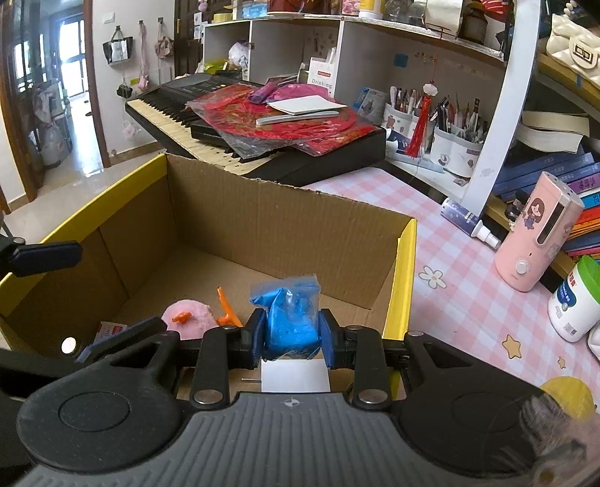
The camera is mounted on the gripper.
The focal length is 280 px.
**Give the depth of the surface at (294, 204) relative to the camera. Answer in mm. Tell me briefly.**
The distance between the lens and the surface at (294, 204) is 226 mm.

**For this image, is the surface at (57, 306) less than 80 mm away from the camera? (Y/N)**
N.

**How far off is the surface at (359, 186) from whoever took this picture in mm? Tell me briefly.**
Seen from the camera, the surface at (359, 186) lies at a depth of 463 mm.

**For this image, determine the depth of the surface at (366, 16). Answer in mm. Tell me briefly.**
The depth of the surface at (366, 16) is 442 mm.

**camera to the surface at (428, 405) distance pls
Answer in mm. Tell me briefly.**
The surface at (428, 405) has a depth from the camera of 49 mm.

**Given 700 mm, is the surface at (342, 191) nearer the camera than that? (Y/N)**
Y.

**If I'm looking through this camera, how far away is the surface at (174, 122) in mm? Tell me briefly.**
The surface at (174, 122) appears at a camera distance of 625 mm.

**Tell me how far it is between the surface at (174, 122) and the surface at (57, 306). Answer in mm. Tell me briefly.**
As the crow flies, the surface at (174, 122) to the surface at (57, 306) is 604 mm.

